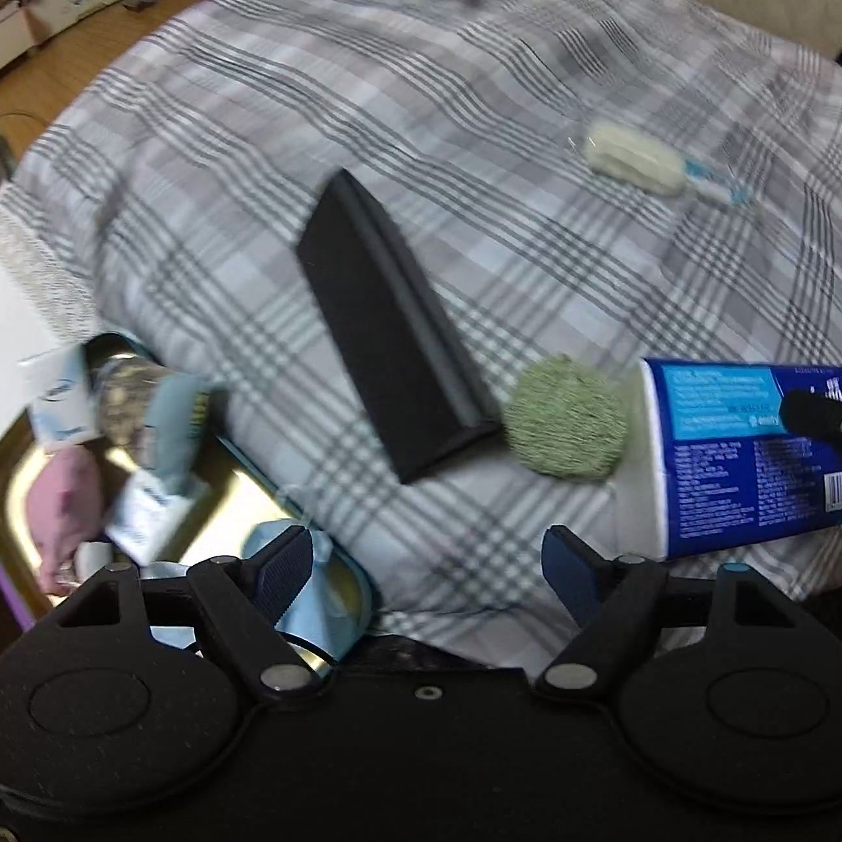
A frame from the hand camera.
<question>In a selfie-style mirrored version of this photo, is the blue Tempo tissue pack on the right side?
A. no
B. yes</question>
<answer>A.</answer>
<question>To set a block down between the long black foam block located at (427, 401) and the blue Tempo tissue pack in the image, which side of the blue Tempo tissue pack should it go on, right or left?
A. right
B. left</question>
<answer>B.</answer>
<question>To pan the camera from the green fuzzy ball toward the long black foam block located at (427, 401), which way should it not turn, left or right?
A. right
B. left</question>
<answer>A.</answer>
